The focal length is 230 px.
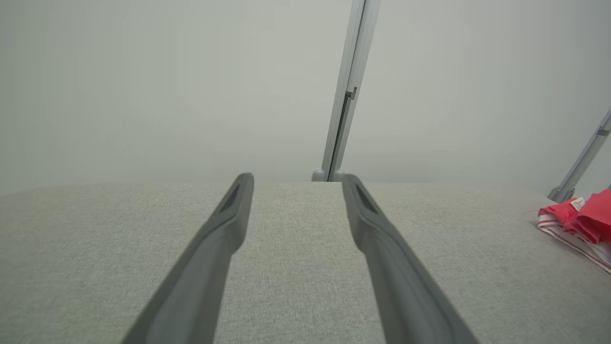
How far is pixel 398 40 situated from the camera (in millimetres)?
624

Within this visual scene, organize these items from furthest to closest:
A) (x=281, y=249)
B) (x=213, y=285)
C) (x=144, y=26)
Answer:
(x=144, y=26)
(x=281, y=249)
(x=213, y=285)

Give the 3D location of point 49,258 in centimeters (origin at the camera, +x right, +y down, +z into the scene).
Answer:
(-26.6, 9.9, 22.4)

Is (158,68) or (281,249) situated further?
(158,68)

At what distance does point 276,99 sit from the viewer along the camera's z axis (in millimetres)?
637

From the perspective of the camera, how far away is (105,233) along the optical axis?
10.41 inches

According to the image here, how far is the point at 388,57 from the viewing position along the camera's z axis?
25.22 inches

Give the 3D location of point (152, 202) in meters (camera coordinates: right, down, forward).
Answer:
(-0.222, 0.057, 0.332)

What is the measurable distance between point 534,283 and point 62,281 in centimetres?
50.8

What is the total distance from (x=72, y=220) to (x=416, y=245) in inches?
17.31

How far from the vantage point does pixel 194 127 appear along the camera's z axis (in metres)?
0.634

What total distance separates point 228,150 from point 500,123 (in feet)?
3.007

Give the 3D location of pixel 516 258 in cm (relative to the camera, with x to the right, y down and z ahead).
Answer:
(28.3, 12.9, 30.0)

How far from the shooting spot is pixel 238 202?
8.4cm

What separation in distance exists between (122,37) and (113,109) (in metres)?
0.178

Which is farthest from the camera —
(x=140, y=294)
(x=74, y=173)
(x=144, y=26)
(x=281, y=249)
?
(x=74, y=173)

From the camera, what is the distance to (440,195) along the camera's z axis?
0.444 metres

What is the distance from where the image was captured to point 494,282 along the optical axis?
25.8cm

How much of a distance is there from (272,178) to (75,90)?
54.9cm

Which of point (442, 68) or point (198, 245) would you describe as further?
point (442, 68)

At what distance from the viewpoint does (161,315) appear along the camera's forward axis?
0.052 meters

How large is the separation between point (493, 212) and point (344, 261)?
0.323 m

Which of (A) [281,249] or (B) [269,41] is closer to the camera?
(A) [281,249]
